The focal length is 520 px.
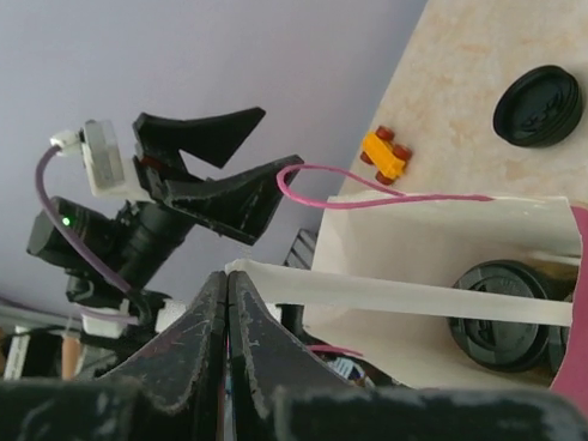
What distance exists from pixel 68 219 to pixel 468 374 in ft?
1.161

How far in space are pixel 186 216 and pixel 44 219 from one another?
0.438 feet

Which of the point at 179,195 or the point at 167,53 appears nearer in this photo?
the point at 179,195

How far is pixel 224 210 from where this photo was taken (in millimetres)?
430

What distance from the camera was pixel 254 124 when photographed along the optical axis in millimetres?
510

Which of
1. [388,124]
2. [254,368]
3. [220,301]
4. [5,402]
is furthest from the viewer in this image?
[388,124]

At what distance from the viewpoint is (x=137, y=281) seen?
1.599ft

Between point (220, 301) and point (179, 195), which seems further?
point (179, 195)

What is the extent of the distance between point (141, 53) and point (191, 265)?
0.386 metres

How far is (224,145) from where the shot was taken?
1.683 ft

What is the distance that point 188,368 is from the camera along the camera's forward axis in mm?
79

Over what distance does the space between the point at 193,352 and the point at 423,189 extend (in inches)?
27.51

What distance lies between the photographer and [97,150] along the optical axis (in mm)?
386

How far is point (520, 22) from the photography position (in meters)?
0.682

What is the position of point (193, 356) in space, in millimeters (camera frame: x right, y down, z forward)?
(-17, 22, 84)

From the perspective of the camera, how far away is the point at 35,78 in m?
0.741

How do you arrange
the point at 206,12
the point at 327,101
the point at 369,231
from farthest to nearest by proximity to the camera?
the point at 327,101
the point at 206,12
the point at 369,231

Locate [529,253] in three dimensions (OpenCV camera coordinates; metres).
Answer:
(0.200, 0.028, 0.465)

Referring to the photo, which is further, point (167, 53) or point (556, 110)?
point (167, 53)

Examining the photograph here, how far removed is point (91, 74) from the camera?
2.526 feet

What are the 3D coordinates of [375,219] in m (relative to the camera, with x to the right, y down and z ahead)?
(0.066, -0.001, 0.441)

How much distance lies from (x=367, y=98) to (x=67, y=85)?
52.0 centimetres

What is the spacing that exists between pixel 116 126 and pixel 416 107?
0.474 meters
